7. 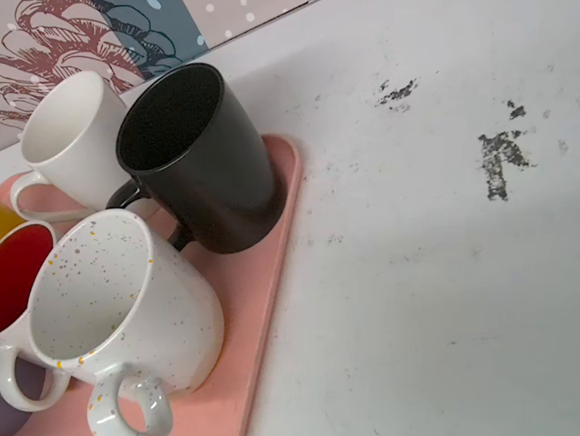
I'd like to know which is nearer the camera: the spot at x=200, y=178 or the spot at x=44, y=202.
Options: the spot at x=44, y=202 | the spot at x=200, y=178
the spot at x=200, y=178
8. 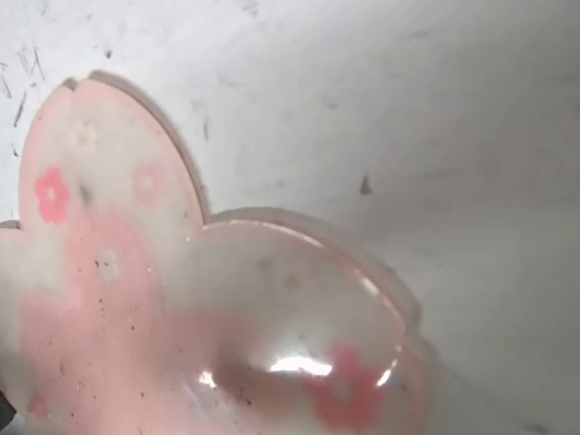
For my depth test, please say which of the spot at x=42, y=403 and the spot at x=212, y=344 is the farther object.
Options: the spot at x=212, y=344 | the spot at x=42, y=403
the spot at x=42, y=403
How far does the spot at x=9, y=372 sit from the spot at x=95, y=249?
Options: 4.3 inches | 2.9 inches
2.9 inches
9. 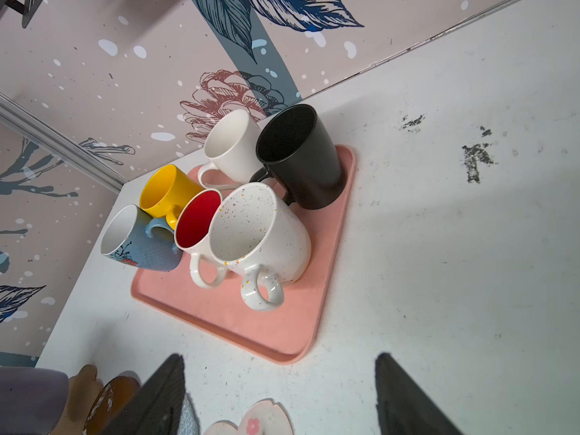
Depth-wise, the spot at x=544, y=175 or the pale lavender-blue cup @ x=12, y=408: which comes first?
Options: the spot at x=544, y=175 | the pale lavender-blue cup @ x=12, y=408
the spot at x=544, y=175
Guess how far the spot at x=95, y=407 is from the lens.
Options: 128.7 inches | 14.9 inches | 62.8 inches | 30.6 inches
14.9 inches
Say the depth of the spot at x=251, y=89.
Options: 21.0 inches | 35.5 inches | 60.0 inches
21.0 inches
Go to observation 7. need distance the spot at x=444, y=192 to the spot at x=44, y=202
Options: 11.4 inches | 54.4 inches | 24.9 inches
11.4 inches
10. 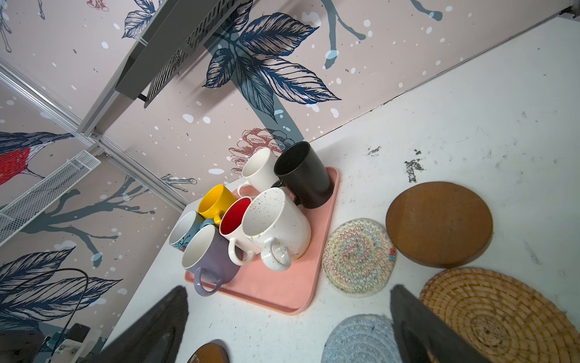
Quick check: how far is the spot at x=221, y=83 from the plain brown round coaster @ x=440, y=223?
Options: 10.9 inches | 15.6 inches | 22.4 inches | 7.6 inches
22.4 inches
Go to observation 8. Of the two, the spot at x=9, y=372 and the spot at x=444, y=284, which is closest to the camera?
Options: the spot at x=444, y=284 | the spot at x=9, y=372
the spot at x=444, y=284
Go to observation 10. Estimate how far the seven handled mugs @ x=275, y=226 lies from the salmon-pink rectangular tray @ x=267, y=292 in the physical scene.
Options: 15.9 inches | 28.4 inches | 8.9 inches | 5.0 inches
5.0 inches
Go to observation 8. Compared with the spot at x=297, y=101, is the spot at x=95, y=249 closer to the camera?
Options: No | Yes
No
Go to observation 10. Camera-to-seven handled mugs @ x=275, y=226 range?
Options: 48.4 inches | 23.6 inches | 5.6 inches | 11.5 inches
11.5 inches
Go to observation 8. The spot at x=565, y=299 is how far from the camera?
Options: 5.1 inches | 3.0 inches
3.0 inches
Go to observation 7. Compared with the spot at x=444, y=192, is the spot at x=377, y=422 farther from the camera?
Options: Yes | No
No
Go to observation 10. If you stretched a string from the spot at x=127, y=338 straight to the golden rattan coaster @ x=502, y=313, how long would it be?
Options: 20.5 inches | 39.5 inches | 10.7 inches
10.7 inches
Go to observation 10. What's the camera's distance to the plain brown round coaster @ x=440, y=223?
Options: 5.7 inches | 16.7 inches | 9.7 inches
9.7 inches
